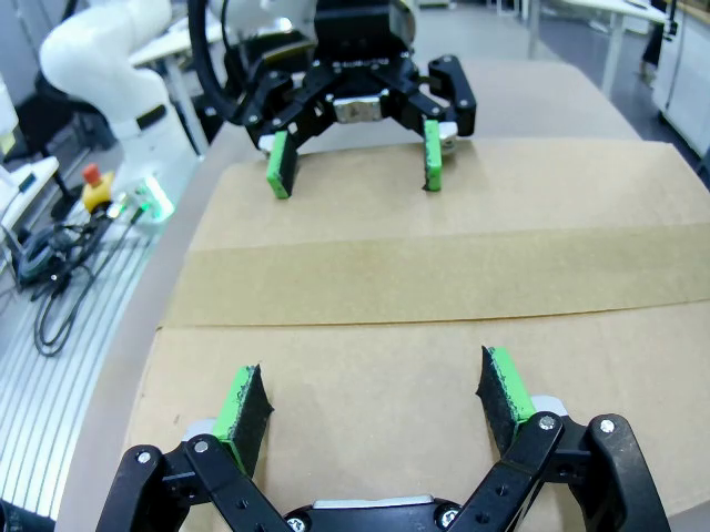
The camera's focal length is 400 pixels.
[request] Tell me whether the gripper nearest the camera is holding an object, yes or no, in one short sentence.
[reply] No, nothing is between its fingers.
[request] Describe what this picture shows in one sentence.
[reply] Two black robot grippers with green-edged fingers face each other over a table covered with brown cardboard or paper, with a white robot arm and lab furniture in the background.
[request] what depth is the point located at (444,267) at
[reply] 19.1 cm from the camera.
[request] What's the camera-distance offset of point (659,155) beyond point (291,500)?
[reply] by 10.8 cm
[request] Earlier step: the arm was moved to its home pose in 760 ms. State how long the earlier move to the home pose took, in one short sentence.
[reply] The move to the home pose took 760 ms.
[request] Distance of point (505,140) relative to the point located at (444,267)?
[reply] Just about 12.5 cm.
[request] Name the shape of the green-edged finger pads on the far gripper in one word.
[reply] Rectangular
